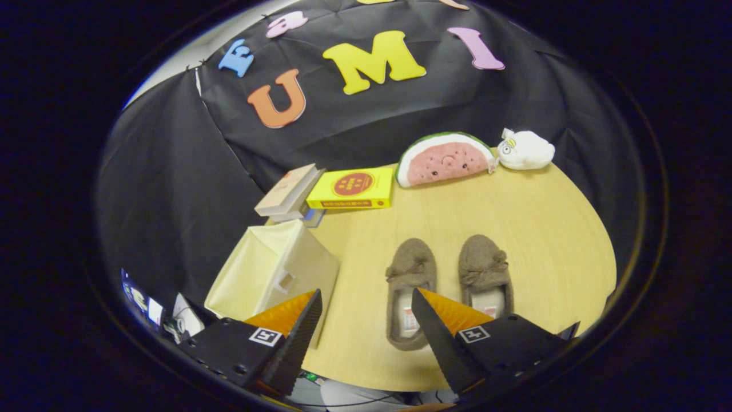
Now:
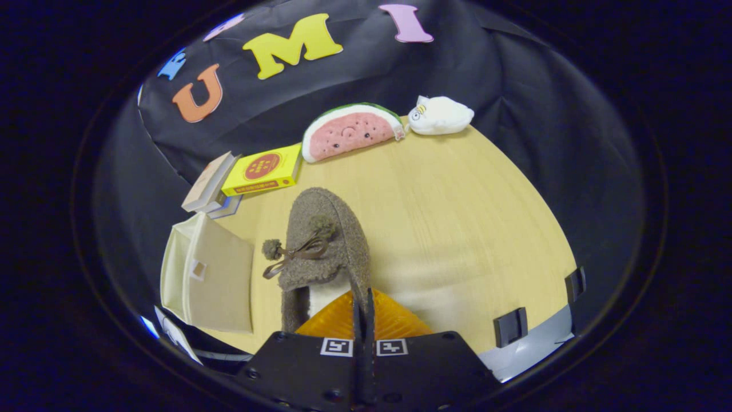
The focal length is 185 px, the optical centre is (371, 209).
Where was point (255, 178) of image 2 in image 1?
[346, 194]
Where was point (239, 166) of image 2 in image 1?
[325, 180]
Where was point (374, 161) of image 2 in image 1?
[472, 191]
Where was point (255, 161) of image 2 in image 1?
[344, 177]
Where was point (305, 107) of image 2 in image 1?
[390, 129]
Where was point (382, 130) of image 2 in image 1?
[478, 162]
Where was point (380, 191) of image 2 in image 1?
[481, 222]
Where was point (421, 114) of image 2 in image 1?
[511, 148]
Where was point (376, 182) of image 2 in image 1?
[476, 212]
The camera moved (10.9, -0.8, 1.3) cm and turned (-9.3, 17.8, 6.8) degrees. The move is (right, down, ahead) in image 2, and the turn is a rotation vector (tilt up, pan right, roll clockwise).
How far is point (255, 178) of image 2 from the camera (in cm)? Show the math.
Match in image 1: (346, 194)
Lens distortion: too large to triangulate
Depth by eye ≈ 47.8 cm
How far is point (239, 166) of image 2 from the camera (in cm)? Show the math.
Match in image 1: (325, 180)
Lens distortion: too large to triangulate
Depth by eye ≈ 52.7 cm
